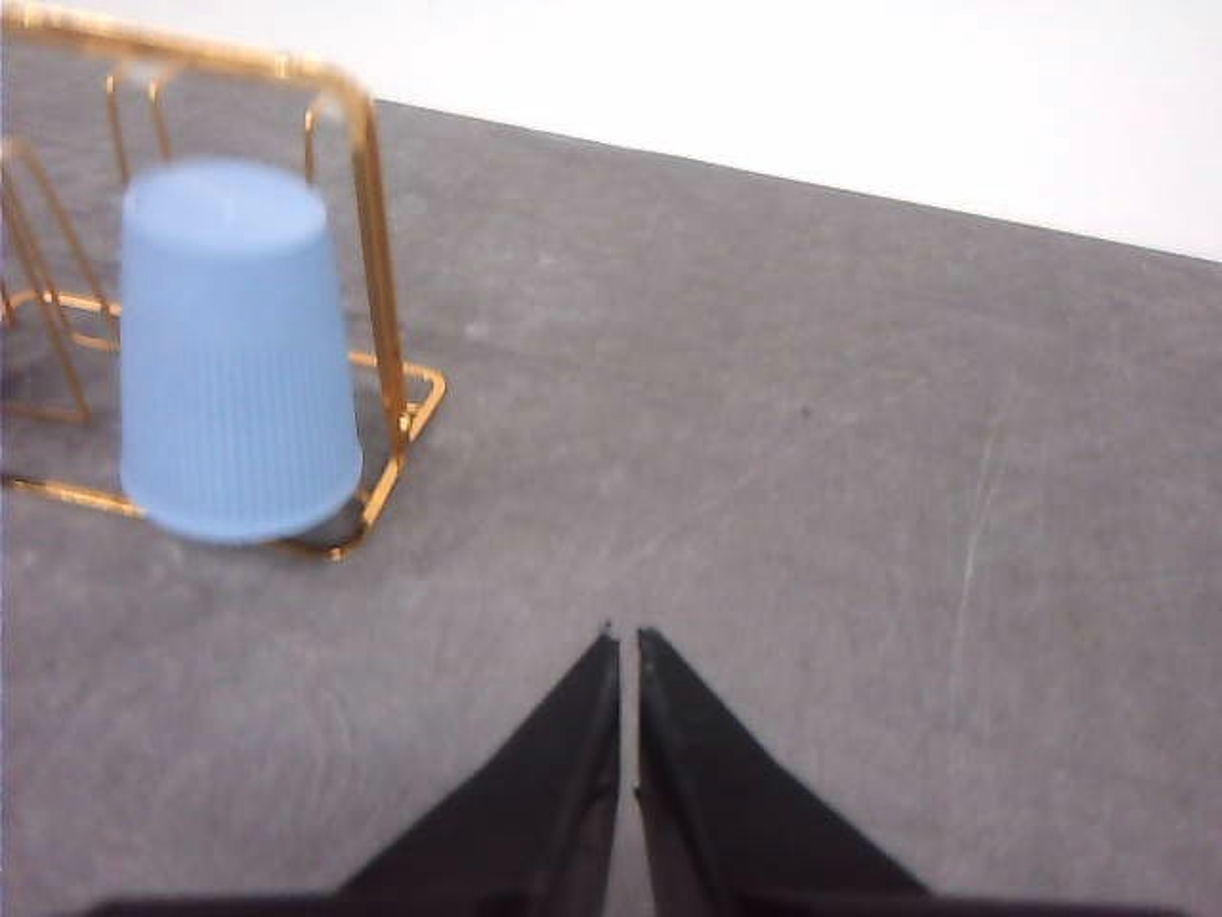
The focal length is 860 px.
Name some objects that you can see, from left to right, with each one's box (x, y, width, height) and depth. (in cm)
gold wire rack: [0, 2, 447, 558]; 42.7 cm
blue plastic cup: [120, 159, 243, 384]; 26.7 cm

